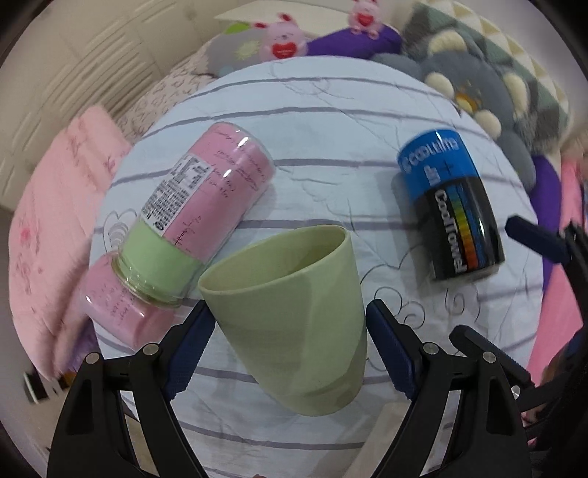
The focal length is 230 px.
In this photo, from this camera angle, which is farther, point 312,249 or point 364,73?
point 364,73

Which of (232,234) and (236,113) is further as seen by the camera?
(236,113)

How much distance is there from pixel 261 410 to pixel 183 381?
0.115m

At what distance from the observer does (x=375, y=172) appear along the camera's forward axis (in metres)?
0.186

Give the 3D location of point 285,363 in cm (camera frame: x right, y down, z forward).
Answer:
(-0.2, 5.1, 8.6)

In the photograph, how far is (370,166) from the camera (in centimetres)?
18.8

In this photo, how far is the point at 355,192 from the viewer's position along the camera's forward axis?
7.22 inches

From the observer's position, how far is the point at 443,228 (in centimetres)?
12.6

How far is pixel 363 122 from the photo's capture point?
0.657 feet

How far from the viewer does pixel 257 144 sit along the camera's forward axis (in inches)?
5.60

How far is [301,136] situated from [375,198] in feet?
0.298

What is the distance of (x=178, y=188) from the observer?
12.8 cm

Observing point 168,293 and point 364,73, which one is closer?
point 168,293

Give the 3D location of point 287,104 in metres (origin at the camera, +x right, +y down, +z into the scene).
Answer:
(-0.002, -0.149, 0.214)

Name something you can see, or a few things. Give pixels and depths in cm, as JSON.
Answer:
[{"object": "white striped tablecloth", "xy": [331, 110], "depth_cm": 20.7}, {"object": "pale green cup", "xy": [294, 316], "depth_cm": 7.9}, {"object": "Cool Towel can", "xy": [452, 206], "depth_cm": 11.9}]

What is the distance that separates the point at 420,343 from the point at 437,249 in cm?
8.7

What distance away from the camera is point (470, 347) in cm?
7.0

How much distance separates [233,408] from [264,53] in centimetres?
62.2
